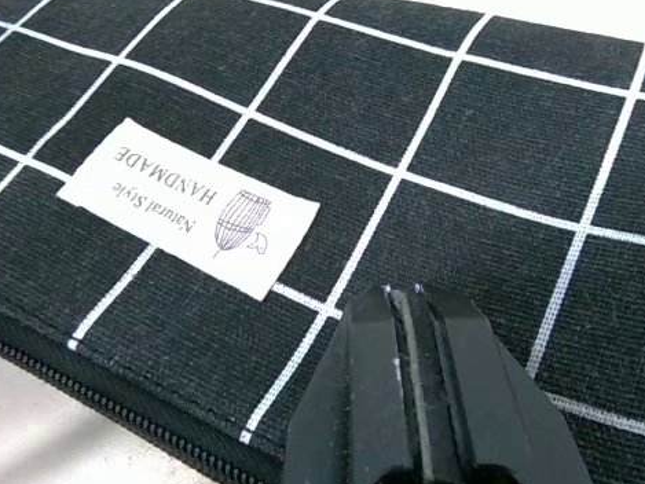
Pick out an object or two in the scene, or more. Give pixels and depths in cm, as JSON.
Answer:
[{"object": "small white label", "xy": [189, 206], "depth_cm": 12.3}]

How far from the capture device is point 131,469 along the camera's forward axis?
119 millimetres

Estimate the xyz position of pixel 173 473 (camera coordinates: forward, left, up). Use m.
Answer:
(0.116, 0.032, -0.049)

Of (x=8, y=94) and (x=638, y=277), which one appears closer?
(x=638, y=277)

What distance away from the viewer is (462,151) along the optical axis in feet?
0.390

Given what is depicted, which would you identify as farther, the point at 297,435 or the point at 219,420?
the point at 219,420

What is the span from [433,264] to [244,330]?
0.128ft

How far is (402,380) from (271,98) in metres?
0.092

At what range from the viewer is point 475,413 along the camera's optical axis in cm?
6.2

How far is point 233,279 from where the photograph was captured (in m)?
0.112

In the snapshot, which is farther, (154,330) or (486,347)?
(154,330)

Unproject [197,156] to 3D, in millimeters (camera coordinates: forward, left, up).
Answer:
(132, 30, 21)

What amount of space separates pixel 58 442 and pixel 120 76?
9.6 cm

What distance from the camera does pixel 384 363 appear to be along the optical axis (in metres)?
0.069

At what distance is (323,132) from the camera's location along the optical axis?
129mm

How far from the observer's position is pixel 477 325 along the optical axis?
74mm

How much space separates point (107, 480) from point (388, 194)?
0.286ft

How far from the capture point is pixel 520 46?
0.440 ft
